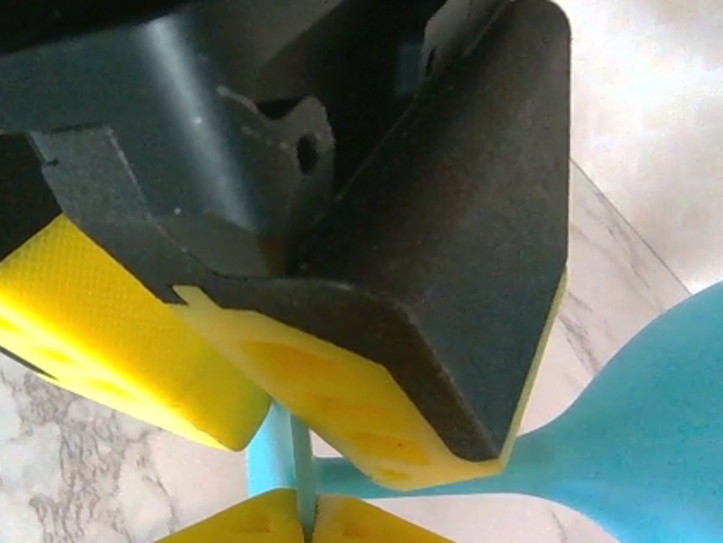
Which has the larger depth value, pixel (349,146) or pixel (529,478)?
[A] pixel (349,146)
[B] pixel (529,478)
[B]
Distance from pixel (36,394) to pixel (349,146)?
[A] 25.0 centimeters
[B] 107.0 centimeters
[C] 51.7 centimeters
[A]
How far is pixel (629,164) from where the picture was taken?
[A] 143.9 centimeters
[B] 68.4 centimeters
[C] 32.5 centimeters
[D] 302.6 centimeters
[B]
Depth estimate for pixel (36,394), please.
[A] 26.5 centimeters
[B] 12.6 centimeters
[A]
